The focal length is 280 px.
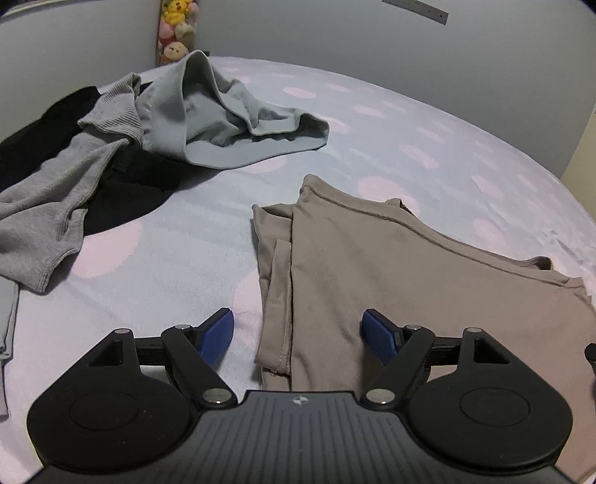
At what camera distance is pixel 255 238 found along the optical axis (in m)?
0.206

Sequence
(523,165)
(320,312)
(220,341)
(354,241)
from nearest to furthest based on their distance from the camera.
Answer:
1. (220,341)
2. (320,312)
3. (354,241)
4. (523,165)

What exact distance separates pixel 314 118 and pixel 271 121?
56 millimetres

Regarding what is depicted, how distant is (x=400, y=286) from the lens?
0.183 metres

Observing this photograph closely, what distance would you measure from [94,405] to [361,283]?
16.0 centimetres

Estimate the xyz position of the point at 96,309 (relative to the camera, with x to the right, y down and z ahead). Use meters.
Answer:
(-0.127, 0.038, 0.137)

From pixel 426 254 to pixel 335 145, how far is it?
207 mm

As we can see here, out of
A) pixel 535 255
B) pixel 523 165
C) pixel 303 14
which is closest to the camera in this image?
pixel 535 255

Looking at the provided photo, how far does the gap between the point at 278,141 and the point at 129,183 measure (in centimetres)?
18.5

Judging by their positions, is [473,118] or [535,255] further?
[473,118]

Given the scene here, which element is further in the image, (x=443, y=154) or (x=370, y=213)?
(x=443, y=154)

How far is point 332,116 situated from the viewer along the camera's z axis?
0.448 metres

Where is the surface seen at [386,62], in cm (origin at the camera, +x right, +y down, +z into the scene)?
(53.8, -115.3, 137.3)

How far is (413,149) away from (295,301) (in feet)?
1.270

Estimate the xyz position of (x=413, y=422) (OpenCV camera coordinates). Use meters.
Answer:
(0.026, 0.039, 0.050)

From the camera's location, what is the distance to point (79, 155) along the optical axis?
18.7 centimetres

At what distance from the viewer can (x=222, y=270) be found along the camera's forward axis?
0.179 meters

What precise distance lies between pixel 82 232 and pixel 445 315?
27.8 centimetres

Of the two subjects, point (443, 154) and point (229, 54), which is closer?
point (443, 154)

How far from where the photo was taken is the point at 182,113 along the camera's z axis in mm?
226

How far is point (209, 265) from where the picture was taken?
0.592 ft

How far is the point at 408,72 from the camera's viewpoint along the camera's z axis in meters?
1.382

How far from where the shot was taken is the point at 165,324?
14.4 centimetres
